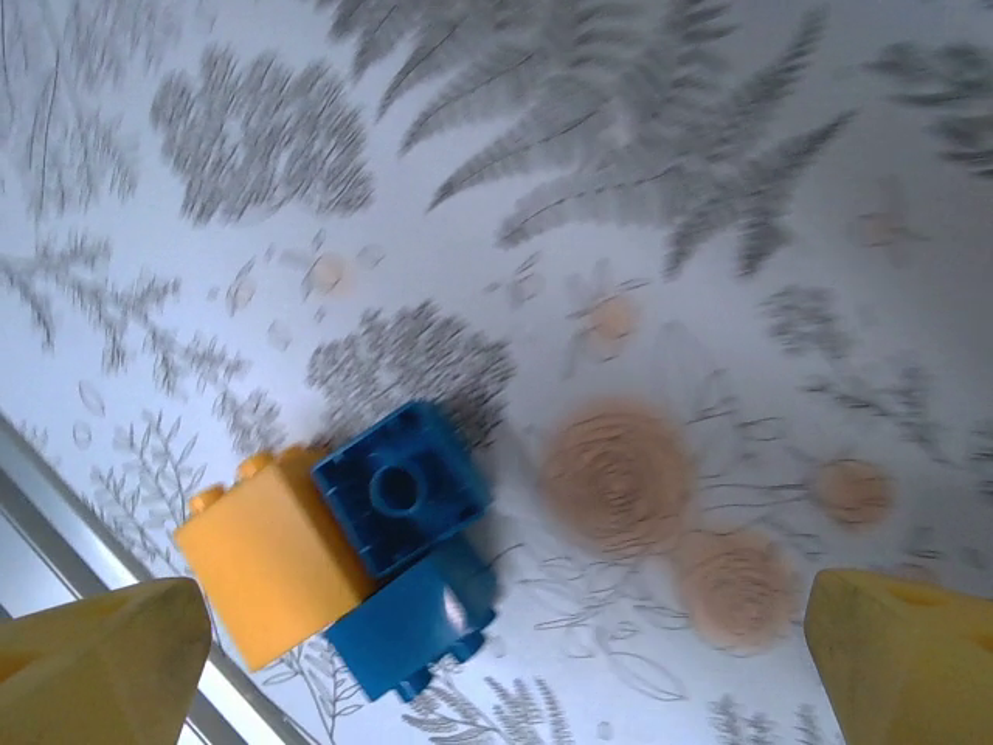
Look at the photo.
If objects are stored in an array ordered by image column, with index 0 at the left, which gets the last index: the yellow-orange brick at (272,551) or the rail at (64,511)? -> the yellow-orange brick
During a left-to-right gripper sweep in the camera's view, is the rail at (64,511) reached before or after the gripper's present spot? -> before
